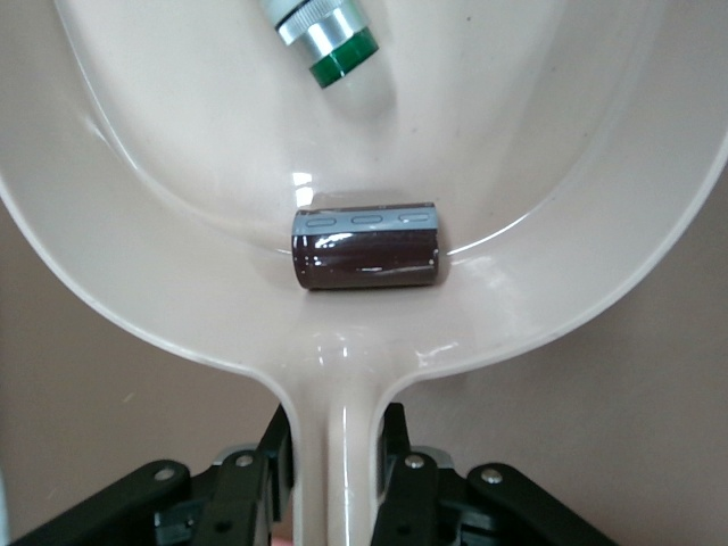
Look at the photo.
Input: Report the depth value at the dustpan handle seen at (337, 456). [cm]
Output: About 12.8 cm
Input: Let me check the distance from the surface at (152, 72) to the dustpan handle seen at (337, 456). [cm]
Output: About 14.6 cm
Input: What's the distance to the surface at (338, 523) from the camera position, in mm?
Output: About 131 mm
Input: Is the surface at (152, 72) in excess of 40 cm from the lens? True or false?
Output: False
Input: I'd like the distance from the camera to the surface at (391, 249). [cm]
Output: About 16.1 cm
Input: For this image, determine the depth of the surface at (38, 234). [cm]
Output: About 12.8 cm
